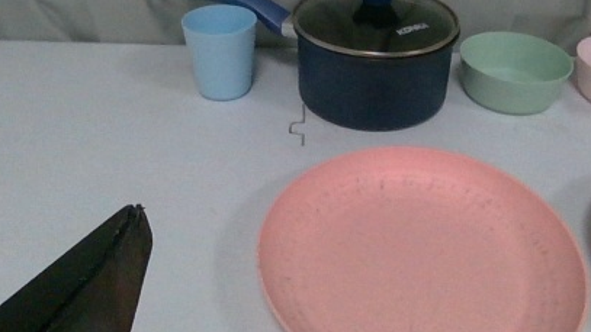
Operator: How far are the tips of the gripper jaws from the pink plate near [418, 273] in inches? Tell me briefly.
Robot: 14in from the fingertips.
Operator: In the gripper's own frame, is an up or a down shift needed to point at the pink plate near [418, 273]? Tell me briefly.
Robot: It's down in the gripper's frame.
